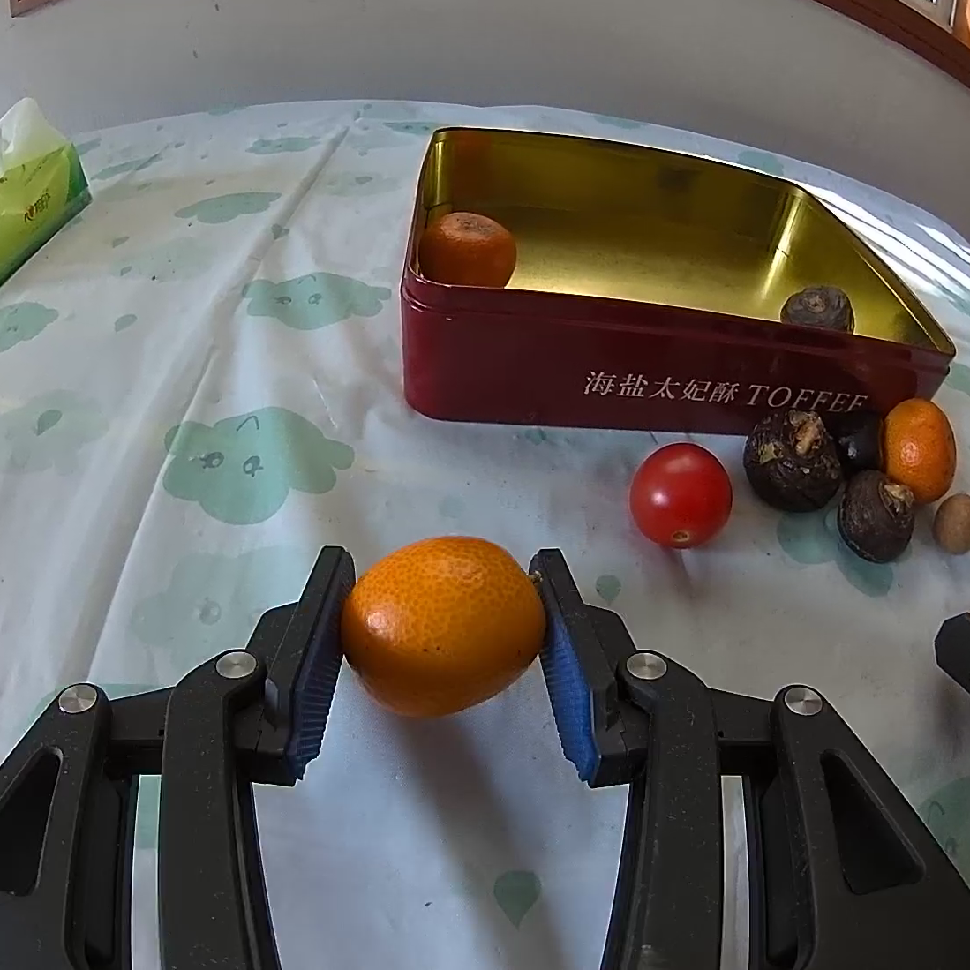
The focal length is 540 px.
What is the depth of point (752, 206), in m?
0.285
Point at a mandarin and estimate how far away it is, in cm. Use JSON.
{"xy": [467, 249], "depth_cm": 21.5}
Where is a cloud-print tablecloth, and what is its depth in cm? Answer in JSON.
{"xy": [82, 485], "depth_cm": 15.7}
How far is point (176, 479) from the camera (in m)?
0.162
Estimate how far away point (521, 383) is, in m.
0.171
